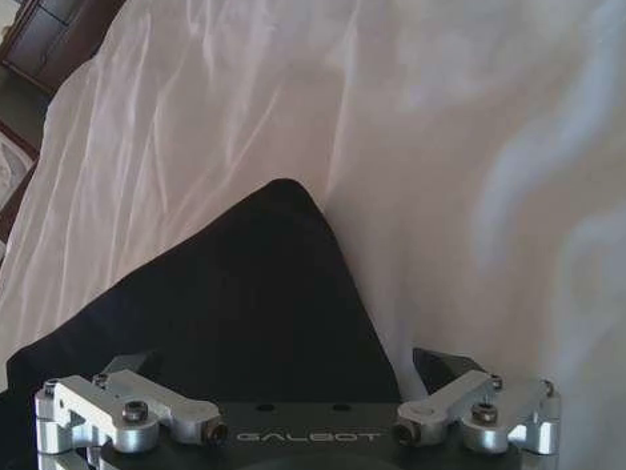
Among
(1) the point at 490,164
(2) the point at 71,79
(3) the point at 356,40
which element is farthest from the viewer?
(2) the point at 71,79

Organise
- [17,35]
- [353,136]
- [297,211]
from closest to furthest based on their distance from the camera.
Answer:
[297,211], [353,136], [17,35]

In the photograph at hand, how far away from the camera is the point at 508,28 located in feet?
0.906

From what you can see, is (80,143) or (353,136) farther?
(80,143)

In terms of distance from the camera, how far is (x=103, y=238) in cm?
57.6

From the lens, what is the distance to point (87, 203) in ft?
2.188

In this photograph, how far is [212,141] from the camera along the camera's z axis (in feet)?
1.517

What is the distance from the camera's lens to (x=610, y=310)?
179 millimetres

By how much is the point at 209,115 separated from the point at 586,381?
0.408 metres

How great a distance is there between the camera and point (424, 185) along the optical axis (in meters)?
0.263

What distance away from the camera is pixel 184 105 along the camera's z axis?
566mm

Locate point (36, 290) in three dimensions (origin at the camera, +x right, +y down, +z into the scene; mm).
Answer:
(-358, 73, 646)

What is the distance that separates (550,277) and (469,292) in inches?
1.26

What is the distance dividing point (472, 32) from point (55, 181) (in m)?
0.822

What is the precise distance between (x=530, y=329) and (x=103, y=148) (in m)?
0.680

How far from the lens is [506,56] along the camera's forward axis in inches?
10.51

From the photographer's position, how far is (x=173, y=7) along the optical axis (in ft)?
2.900

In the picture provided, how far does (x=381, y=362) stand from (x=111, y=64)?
104.6 cm

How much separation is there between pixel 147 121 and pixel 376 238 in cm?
46.2

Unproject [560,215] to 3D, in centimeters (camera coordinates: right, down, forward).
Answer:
(9.3, -0.8, 20.7)

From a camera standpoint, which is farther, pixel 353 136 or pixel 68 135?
pixel 68 135

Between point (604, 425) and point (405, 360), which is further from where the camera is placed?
point (405, 360)

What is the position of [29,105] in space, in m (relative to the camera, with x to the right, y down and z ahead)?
(-1.663, -0.763, 2.930)
